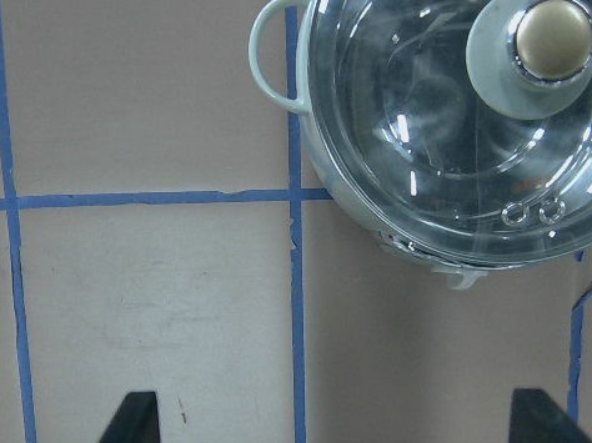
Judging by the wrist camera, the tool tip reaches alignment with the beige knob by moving up.
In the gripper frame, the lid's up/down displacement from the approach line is 0.090 m up.
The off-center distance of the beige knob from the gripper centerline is 0.111 m right.
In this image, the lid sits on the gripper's right.
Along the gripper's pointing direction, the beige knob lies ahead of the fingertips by 0.151 m.
